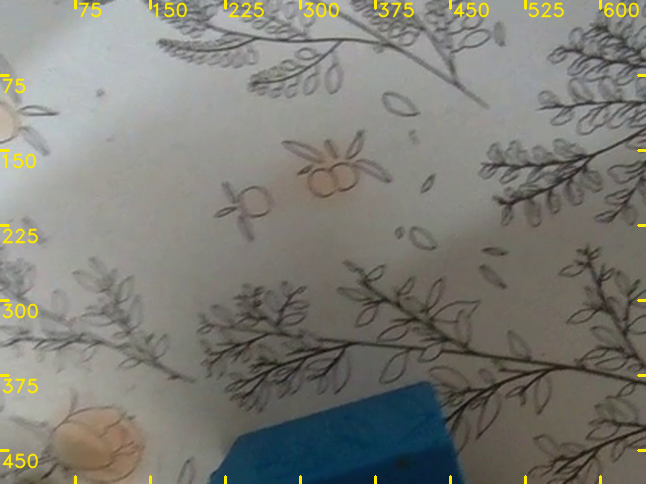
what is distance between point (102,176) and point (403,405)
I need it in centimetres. 6.9 cm.
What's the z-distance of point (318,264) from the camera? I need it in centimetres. 11.3 cm.
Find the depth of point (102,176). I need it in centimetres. 11.6 cm.
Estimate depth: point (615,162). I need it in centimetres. 10.9 cm.
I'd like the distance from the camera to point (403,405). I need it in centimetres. 10.3 cm.
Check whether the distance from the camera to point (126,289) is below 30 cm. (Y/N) Y.
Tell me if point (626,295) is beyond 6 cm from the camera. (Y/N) Y.
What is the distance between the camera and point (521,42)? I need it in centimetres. 10.9 cm.
